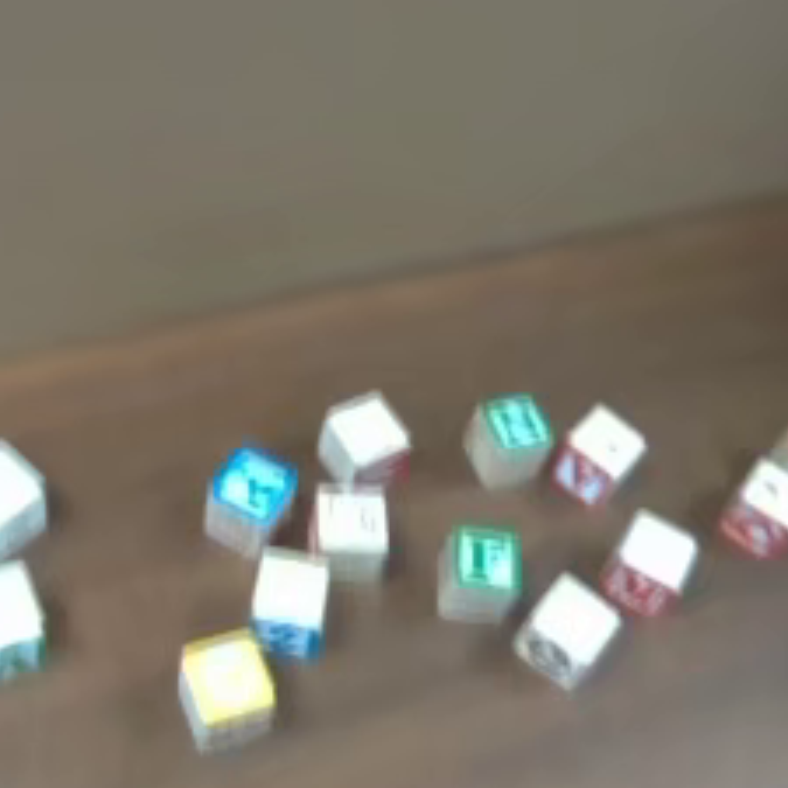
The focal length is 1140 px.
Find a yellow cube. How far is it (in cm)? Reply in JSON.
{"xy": [225, 670], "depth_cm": 44.7}
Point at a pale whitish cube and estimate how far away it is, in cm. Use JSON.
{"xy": [569, 628], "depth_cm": 48.1}
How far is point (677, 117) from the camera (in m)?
0.614
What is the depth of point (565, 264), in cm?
64.8
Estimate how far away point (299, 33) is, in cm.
46.9
